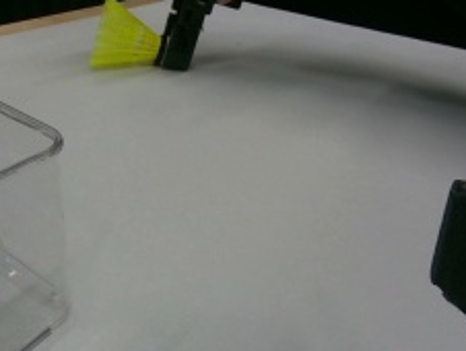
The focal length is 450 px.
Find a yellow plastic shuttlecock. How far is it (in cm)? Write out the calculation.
Pixel: (126, 40)
Edges: (100, 31), (160, 46)
Span in pixels = √((160 - 100)² + (46 - 31)²) = 62 px
True span ≈ 5.6 cm
Distance = focal length × true span / span in pixels = 450 × 5.6 / 62 = 40.6 cm
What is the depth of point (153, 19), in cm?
56.4
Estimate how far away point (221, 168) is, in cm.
28.0
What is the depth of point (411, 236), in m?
0.238
